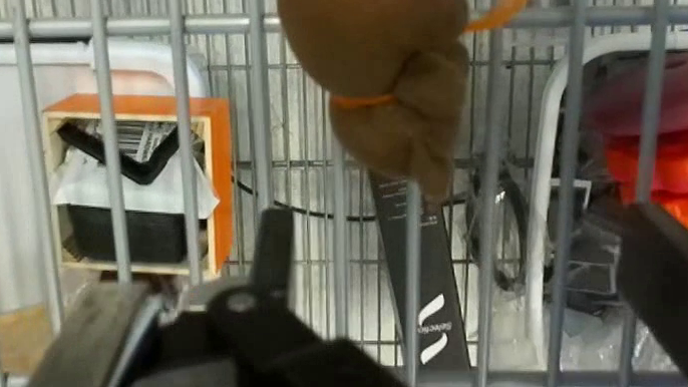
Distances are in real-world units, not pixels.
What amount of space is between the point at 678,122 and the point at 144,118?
0.405 metres

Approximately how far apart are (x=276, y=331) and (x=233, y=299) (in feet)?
0.040

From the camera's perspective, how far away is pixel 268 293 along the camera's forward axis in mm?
128

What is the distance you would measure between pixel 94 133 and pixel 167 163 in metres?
0.063

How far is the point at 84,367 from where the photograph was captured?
105mm

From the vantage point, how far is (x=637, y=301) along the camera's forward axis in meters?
0.169

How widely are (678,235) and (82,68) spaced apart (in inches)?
21.18

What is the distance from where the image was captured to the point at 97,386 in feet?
0.329

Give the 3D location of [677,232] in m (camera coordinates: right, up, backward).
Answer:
(0.068, -0.008, -0.151)

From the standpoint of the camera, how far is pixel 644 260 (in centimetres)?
16.4

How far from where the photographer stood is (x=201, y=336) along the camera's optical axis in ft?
0.388

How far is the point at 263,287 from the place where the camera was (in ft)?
0.425

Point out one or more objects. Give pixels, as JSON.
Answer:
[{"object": "brown bear", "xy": [374, 24]}]

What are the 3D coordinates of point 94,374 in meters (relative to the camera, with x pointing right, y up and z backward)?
(-0.035, -0.025, -0.103)

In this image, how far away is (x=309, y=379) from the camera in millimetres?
94
